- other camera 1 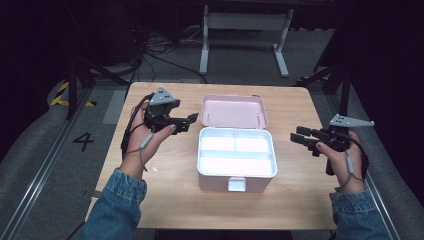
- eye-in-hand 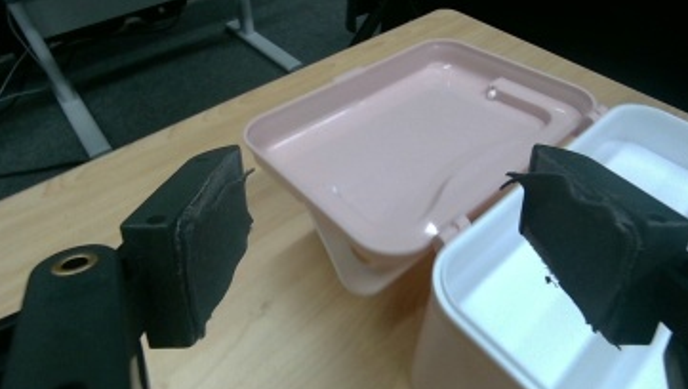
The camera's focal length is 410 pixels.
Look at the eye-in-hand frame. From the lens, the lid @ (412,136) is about 29.9 cm away.
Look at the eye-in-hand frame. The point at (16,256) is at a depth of 34.1 cm.
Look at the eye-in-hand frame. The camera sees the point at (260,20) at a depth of 195.0 cm.
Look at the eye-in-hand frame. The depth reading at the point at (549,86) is 30.6 cm.
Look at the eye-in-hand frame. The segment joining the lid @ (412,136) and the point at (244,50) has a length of 166.9 cm.
